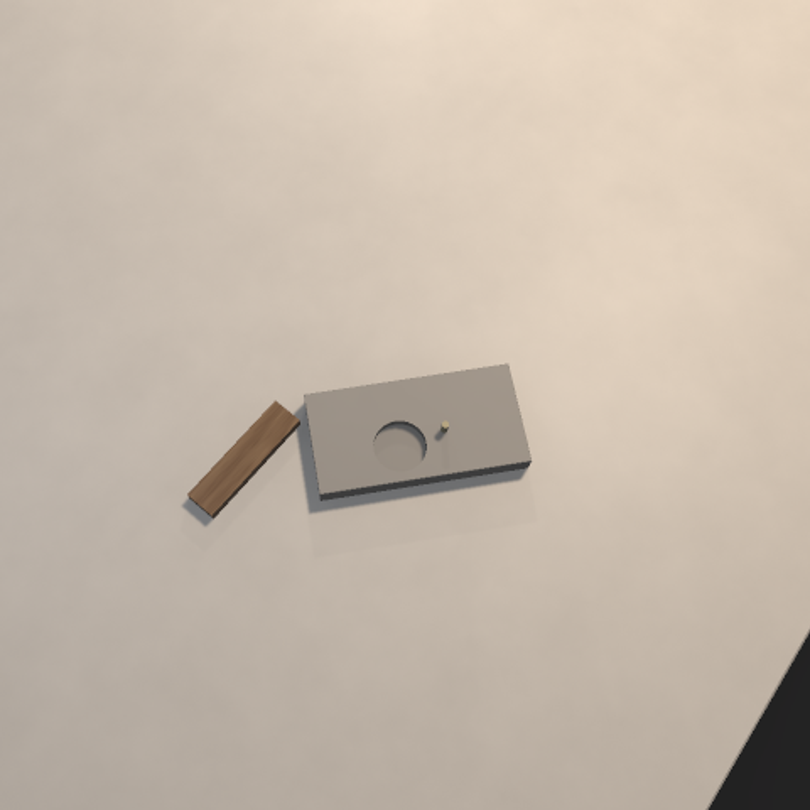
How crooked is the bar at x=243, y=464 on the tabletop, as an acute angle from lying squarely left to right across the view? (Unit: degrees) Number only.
51
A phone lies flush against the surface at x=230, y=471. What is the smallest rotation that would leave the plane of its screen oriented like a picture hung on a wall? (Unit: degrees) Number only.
90
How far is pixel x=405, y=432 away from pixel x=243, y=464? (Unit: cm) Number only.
13
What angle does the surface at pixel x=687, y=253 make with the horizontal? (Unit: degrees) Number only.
0
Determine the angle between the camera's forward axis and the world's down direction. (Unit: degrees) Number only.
21
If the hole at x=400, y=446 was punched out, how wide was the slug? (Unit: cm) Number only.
4
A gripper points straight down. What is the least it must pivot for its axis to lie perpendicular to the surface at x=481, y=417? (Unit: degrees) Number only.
0
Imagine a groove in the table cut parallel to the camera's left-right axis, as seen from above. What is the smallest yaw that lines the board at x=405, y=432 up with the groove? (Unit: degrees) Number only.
10
